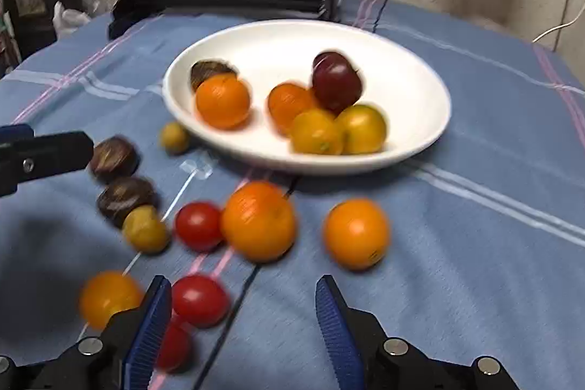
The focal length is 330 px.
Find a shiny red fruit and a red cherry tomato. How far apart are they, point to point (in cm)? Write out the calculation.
Shiny red fruit: pixel (337, 85), depth ≈ 21.4 cm
Red cherry tomato: pixel (199, 299), depth ≈ 15.5 cm
Offset across the image ≈ 15.3 cm
Depth offset = 21.4 - 15.5 = 5.9 cm
Distance = √(offset across the image² + depth offset²) = √(15.3² + 5.9²) = 16.4 cm
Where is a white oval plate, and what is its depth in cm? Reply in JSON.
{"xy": [277, 51], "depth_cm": 34.9}
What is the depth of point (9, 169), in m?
0.100
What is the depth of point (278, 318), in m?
0.166
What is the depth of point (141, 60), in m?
0.389
